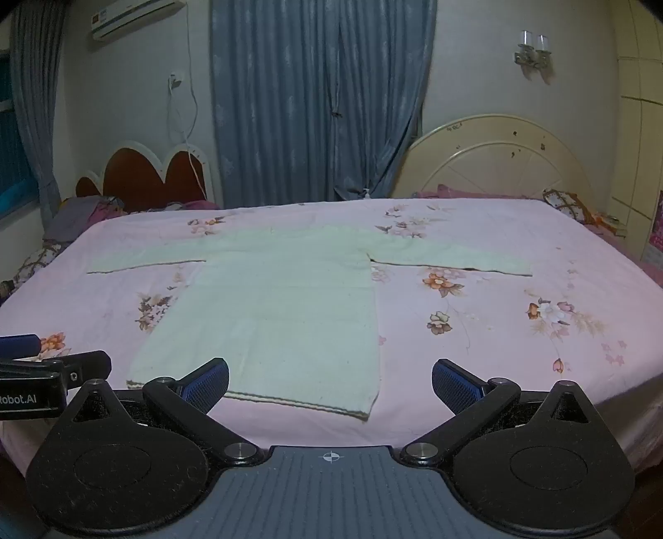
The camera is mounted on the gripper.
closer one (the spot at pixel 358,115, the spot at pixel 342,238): The spot at pixel 342,238
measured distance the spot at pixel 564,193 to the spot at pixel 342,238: 7.1 ft
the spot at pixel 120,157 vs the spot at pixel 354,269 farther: The spot at pixel 120,157
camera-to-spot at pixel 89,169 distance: 6.0 ft
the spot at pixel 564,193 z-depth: 5.8 ft
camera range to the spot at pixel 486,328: 1.4 ft
